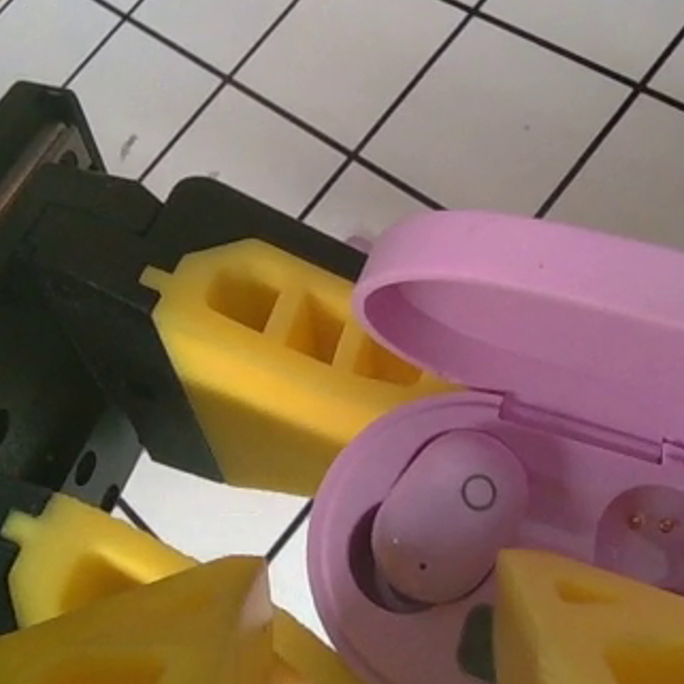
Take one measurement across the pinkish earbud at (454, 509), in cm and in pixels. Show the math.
Physical size ≈ 2.2 cm
Endpoints: (394, 590), (503, 446)
Size in the image = √((503 - 394)² + (590 - 446)²) = 181 px
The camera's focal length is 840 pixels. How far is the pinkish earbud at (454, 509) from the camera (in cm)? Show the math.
Depth = focal length × physical size / size in the image = 840 × 2.2 / 181 = 10.2 cm
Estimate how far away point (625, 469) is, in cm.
10.5
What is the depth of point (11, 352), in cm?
12.1
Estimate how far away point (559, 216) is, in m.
0.38
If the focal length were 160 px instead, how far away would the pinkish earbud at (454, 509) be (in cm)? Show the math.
Depth = focal length × physical size / size in the image = 160 × 2.2 / 181 = 1.9 cm
